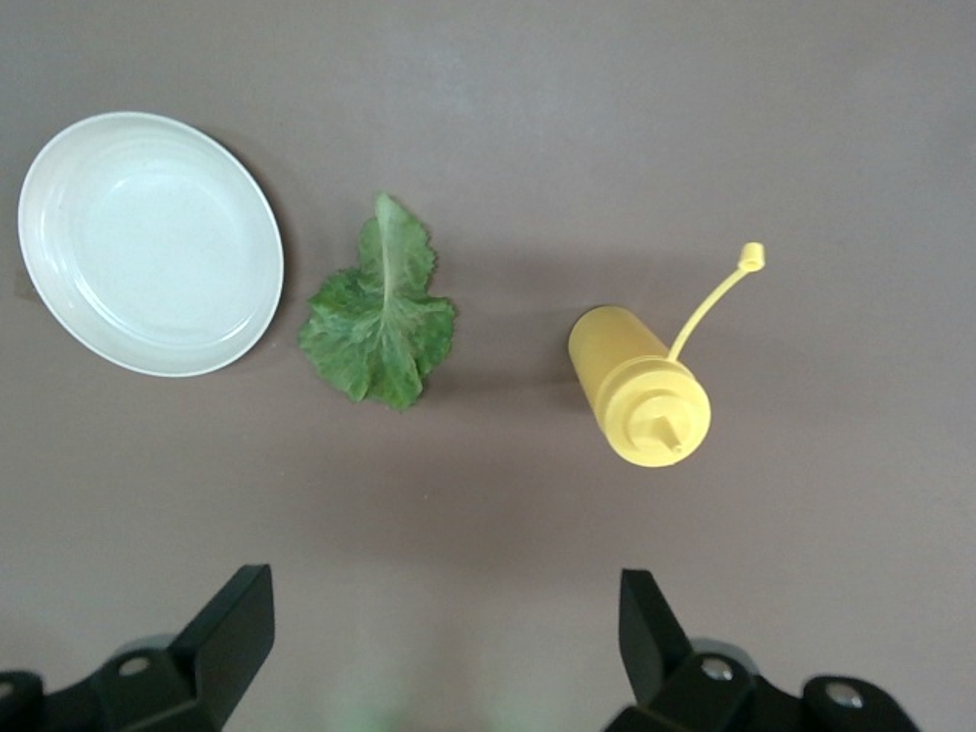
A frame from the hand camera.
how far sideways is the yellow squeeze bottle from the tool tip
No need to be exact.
102mm right.
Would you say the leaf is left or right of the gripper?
Left.
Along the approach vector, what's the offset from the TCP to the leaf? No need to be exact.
About 318mm.
